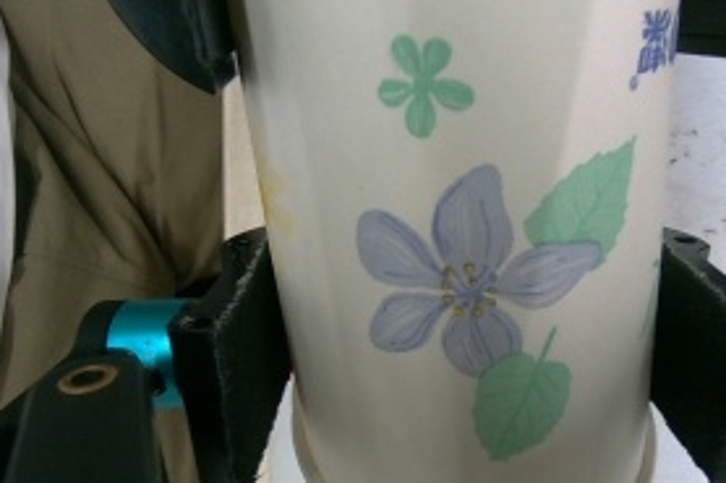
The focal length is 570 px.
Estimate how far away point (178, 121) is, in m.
0.30
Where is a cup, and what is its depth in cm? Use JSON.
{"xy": [460, 103], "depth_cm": 6.4}
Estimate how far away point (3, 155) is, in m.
0.25
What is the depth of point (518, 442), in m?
0.08
